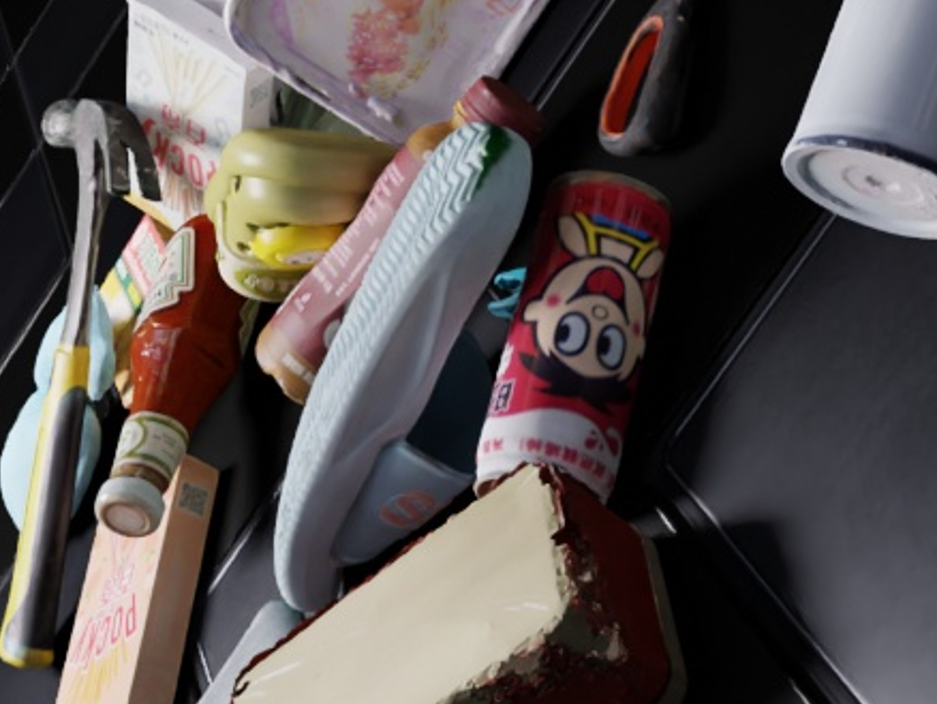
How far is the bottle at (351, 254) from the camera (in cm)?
92.5
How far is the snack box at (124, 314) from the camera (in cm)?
120.6
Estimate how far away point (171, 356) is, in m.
1.020
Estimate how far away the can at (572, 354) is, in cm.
76.2
